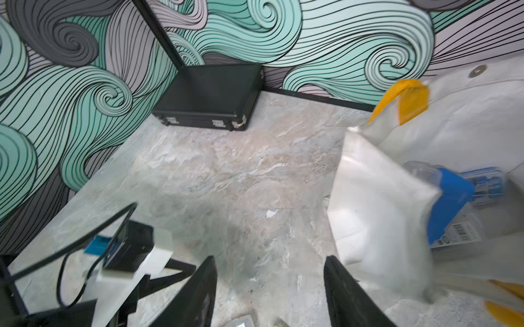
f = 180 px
- L/R of the barcode label seen at (461, 233) w.r.t. gripper: right
- the barcode label seen at (461, 233) depth along approach from the jaw tips: 12.0 centimetres
